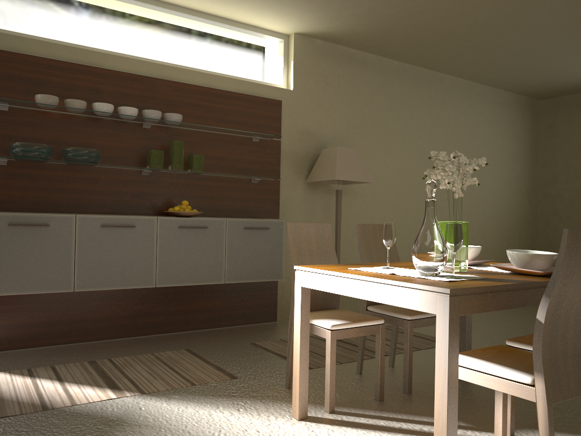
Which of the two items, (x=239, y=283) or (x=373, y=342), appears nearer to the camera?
(x=373, y=342)

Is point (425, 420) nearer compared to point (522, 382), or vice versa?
point (522, 382)

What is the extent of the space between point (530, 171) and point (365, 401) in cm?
603

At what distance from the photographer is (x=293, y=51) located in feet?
17.2

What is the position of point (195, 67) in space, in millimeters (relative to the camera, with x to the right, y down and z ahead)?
(-901, -1429, 4772)

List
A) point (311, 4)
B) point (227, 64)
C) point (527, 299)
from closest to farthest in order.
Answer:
point (527, 299) → point (311, 4) → point (227, 64)

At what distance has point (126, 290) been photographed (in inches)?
168

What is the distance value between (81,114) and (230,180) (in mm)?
1436

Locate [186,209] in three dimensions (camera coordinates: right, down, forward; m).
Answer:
(-0.87, -0.07, 4.24)

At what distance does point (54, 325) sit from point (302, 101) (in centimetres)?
318

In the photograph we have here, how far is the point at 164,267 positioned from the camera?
4.10 metres

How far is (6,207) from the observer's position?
3.77 metres

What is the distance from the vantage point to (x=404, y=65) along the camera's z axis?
616 cm

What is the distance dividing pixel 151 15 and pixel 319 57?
1.80 meters

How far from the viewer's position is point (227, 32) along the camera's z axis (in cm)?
495

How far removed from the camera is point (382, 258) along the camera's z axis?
11.5ft

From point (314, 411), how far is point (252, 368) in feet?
2.87

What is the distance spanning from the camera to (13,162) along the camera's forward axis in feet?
12.5

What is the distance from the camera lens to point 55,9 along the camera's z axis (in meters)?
4.09

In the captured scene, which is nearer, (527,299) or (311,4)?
(527,299)

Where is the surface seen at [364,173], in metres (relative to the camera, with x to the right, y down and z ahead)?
(0.75, -0.45, 5.10)

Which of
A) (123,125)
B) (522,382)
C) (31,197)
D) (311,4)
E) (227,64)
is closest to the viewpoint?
(522,382)

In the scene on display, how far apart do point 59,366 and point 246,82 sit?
3014 millimetres
